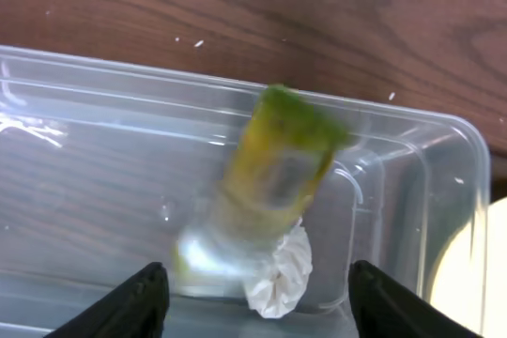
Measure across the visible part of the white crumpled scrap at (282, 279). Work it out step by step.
Actual size ~ 5.4 cm
Edge pixels: (256, 311), (310, 246)
Size in the image = sqrt((310 - 256)**2 + (311 - 246)**2) = 85 px
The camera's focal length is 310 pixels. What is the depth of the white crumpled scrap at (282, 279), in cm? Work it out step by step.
Distance = focal length * actual size / size in the image = 310 * 5.4 / 85 = 19.7 cm
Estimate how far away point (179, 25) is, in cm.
24.3
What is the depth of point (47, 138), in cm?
22.6
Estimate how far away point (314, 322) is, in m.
0.218
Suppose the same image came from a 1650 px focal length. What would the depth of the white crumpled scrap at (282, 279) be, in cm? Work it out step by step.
Distance = focal length * actual size / size in the image = 1650 * 5.4 / 85 = 104.8 cm
